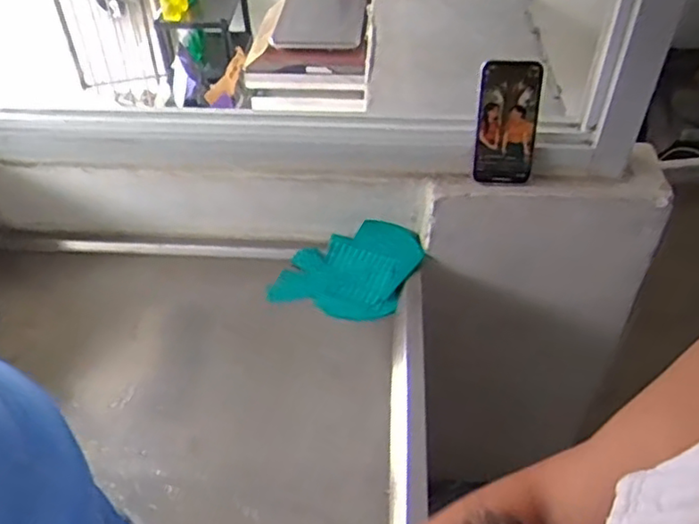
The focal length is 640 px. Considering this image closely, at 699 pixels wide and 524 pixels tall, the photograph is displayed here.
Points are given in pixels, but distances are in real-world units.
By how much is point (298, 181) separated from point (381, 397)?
0.939 ft

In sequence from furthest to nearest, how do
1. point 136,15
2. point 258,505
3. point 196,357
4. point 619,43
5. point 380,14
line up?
point 136,15 > point 380,14 > point 196,357 > point 619,43 > point 258,505

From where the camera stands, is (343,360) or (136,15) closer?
(343,360)

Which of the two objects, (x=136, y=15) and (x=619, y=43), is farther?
(x=136, y=15)

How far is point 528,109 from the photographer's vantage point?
724mm

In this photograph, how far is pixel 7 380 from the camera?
315mm

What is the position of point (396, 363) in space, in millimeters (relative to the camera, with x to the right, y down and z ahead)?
(53, 114, 722)

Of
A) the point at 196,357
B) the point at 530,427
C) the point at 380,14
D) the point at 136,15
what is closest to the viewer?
the point at 196,357

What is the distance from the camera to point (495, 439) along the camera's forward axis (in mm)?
1098

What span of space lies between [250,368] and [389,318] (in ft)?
0.572

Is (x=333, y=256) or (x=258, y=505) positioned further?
(x=333, y=256)

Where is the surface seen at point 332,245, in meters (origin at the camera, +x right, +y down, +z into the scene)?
(-0.023, -0.022, 0.848)

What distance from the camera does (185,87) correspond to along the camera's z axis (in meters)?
2.002

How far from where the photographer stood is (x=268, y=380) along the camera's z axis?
2.428 feet

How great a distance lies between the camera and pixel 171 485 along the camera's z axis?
63.5cm

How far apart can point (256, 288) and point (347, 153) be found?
0.208 meters

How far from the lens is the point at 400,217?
827 millimetres

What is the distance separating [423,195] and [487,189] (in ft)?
0.258

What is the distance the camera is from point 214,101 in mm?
2027

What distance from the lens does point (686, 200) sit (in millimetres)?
972

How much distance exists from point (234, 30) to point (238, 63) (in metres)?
0.491

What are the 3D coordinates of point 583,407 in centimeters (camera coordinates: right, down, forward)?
(37.0, 23.0, 101.4)

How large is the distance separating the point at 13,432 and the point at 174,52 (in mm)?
2140
